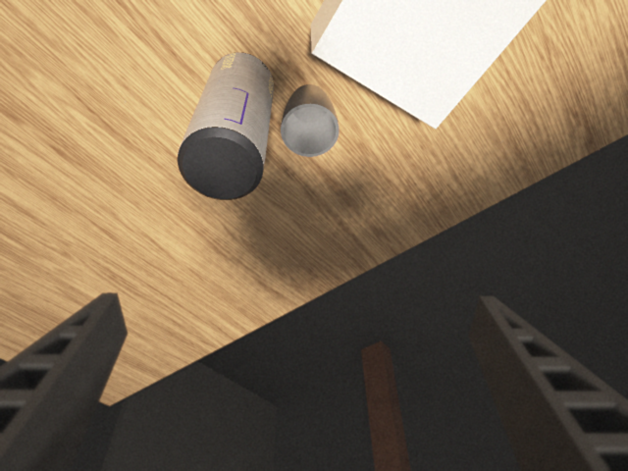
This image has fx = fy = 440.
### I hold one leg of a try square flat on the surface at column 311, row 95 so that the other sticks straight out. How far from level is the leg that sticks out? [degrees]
5

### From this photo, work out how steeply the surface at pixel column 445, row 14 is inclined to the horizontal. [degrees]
0

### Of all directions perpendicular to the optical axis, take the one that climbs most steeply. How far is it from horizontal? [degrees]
41

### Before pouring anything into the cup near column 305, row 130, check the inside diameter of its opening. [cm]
4.1

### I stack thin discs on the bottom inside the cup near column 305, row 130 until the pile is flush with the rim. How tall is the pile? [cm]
4.5

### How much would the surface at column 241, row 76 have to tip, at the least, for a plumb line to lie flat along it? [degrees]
0

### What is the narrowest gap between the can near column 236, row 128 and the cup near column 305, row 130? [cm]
1.0

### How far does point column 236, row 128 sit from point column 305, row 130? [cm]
13.0

